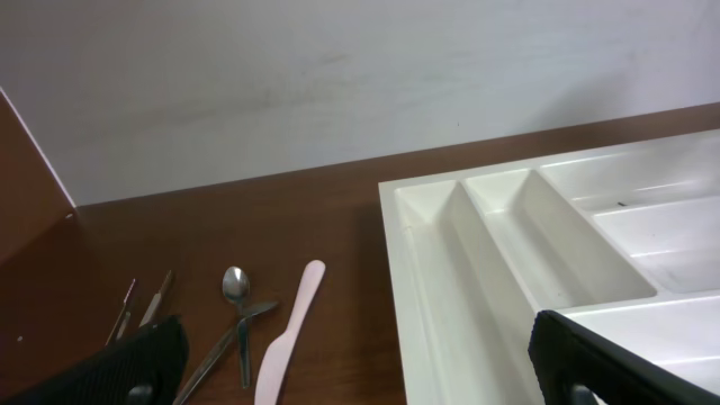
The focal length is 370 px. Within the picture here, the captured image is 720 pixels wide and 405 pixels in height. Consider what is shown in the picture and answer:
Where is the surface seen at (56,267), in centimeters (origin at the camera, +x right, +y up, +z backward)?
(-41.0, -8.6, -48.5)

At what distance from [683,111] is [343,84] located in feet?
1.783

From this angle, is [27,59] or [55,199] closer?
[27,59]

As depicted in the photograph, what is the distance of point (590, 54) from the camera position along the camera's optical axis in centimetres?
55.4

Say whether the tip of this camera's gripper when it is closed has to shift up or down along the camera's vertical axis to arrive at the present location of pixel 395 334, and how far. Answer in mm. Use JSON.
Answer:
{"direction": "down", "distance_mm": 76}

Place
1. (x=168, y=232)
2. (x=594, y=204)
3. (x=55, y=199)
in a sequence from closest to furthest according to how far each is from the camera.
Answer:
(x=594, y=204) < (x=168, y=232) < (x=55, y=199)

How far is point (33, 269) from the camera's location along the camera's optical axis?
49.0 cm

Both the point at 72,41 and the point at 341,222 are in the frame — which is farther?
the point at 72,41

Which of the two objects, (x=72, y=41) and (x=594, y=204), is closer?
(x=594, y=204)

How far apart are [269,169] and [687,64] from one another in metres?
0.683

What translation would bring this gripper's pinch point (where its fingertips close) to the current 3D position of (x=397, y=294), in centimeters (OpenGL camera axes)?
(2.9, -3.6, -18.8)

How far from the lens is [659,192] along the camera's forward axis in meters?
0.406

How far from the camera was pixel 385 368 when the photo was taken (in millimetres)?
280

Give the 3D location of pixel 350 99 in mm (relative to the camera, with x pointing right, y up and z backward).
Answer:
(-18, 164, -578)

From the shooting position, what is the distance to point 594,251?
0.999ft

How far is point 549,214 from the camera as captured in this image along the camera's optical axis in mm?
381

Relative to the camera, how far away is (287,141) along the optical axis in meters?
0.603

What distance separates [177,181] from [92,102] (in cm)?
17.3

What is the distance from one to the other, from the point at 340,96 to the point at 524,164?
30.0 cm

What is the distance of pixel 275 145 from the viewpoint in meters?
0.606

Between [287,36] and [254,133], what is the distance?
0.520 ft

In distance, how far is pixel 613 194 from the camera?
1.361 feet

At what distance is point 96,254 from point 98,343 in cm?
19.5

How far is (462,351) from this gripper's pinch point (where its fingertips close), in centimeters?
22.2

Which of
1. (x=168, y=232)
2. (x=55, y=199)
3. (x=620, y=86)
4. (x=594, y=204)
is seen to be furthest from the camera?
(x=55, y=199)

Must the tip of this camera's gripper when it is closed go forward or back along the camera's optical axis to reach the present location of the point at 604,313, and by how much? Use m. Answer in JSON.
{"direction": "forward", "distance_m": 0.136}

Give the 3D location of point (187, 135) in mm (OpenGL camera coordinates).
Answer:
(-287, 112, -597)
